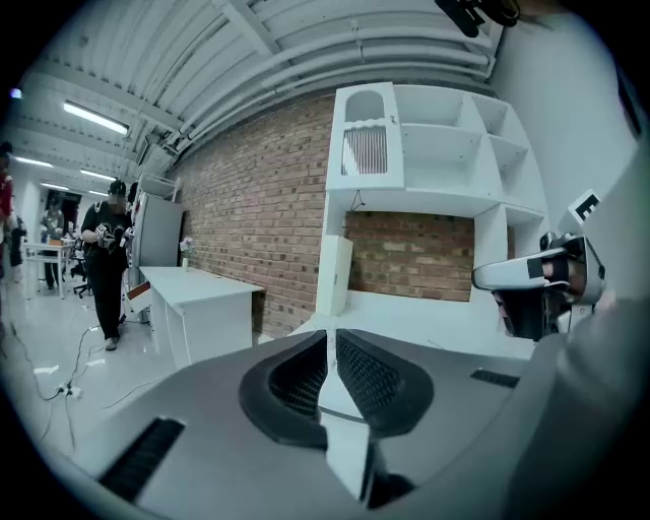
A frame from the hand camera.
Question: More than 1.3 metres between the camera and the spot at pixel (318, 142)? Write 1 for yes and 0 for no.
Answer: 0

Question: The spot at pixel (388, 220) — depth? Answer in m. Leave out the unit.
Answer: 0.792

Question: Between the spot at pixel (220, 258) and the spot at pixel (187, 306), which is further from where the shot was taken?
Answer: spot at pixel (220, 258)

Question: What's the distance from my viewpoint to the spot at pixel (255, 163)? Answer in m. Leave out the unit.
Answer: 1.136

Question: Find the distance between the spot at pixel (220, 258) and the spot at pixel (187, 306). Answer in m. Leave out the unit.
Answer: 0.790

